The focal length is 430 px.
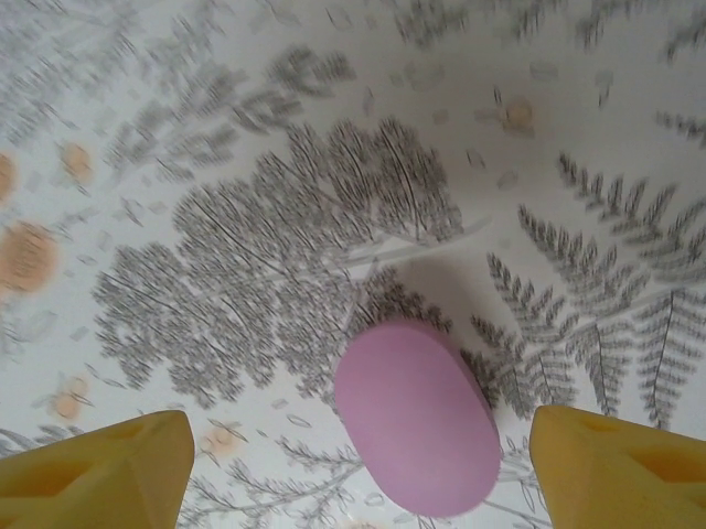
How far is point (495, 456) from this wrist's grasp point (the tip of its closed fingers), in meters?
0.06

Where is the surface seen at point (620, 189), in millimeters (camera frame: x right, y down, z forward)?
(81, -23, 131)

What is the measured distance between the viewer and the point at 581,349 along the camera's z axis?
0.445 ft

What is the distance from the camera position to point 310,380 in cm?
15.9

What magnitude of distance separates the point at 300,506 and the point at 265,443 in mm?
27

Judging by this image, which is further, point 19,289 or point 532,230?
point 19,289

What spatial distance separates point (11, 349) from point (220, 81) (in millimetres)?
154

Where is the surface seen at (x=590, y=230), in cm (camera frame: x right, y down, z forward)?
(7.3, -1.0, 13.3)

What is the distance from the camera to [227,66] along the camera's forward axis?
0.528 feet

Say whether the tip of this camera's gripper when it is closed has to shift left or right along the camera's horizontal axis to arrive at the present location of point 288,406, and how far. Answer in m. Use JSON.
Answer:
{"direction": "left", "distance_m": 0.027}

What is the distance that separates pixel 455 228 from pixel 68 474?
11.8cm

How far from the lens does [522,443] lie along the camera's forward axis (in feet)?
0.46

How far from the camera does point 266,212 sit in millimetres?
160

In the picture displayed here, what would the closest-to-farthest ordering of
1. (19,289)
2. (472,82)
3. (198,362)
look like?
(472,82) < (198,362) < (19,289)

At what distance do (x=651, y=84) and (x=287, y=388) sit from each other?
15.6 centimetres

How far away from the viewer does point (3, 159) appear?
190 millimetres

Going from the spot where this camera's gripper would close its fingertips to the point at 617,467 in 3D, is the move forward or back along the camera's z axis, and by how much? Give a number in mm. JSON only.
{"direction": "back", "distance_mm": 28}

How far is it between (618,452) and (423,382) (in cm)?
5.5

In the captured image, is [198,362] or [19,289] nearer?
[198,362]

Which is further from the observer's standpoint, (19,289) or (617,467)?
(19,289)

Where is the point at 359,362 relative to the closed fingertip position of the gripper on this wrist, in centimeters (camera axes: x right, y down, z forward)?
(0.0, -0.8, 3.0)

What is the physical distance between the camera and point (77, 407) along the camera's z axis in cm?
18.6

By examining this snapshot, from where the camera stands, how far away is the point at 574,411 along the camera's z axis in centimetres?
8.5

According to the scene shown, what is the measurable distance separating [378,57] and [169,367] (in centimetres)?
14.3

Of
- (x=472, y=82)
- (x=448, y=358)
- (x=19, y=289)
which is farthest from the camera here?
(x=19, y=289)

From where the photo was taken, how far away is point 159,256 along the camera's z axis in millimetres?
172

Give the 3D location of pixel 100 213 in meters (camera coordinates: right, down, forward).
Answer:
(-0.107, -0.021, 0.178)
